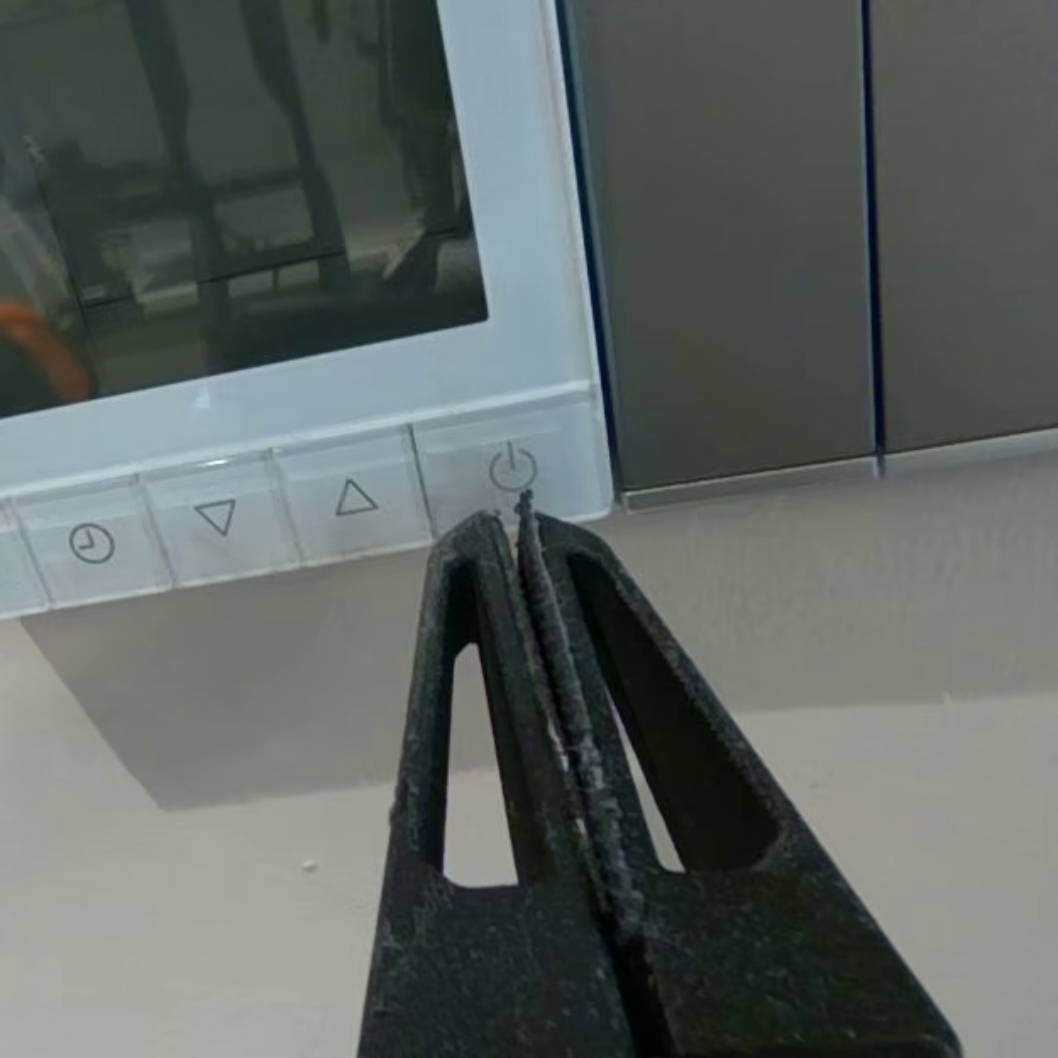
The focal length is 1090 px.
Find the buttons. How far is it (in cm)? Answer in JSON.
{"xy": [256, 515], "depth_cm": 12.4}
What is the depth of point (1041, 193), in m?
0.105
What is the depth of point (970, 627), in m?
0.145
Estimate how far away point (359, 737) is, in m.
0.159
